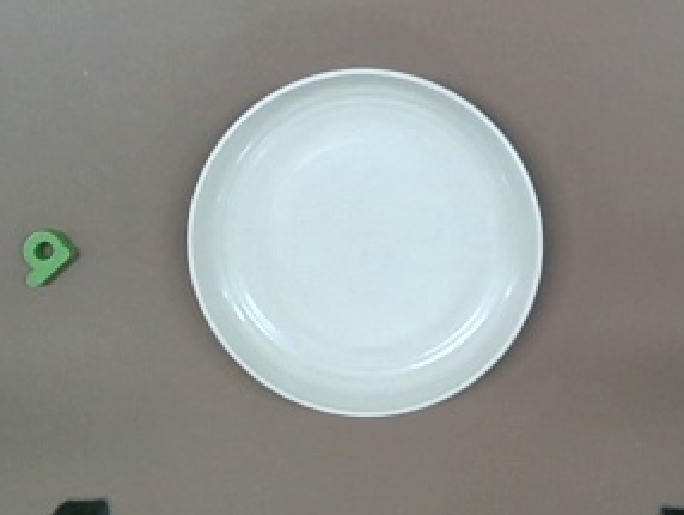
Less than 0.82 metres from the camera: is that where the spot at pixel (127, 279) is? yes
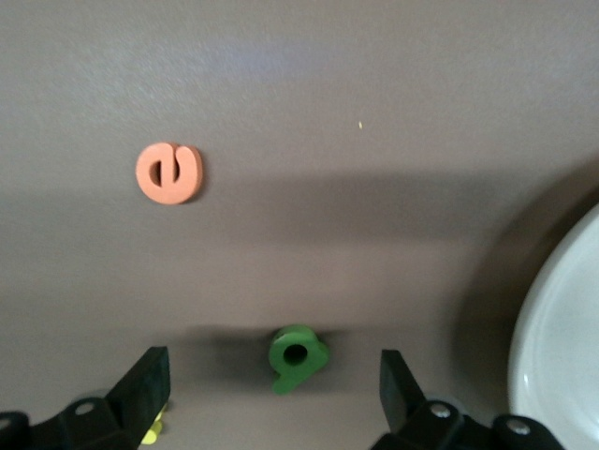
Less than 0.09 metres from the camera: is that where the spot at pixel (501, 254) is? no
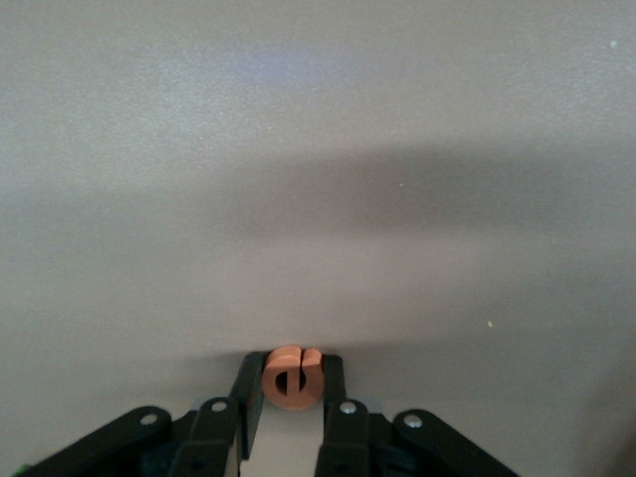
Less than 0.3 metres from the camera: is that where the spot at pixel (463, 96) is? yes
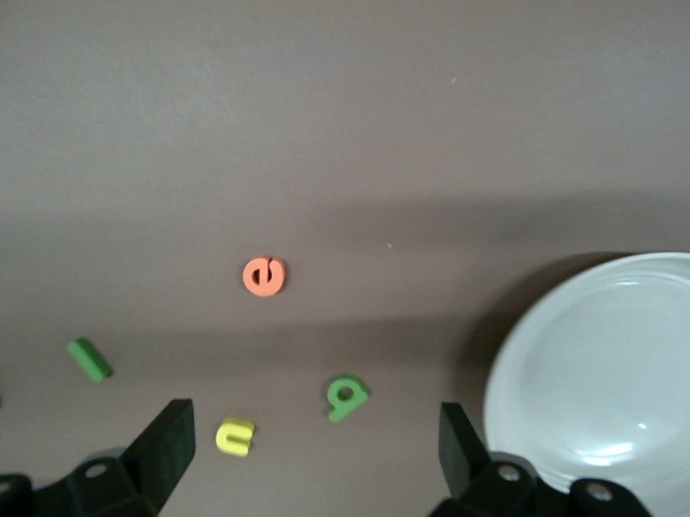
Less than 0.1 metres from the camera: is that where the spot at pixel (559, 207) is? no
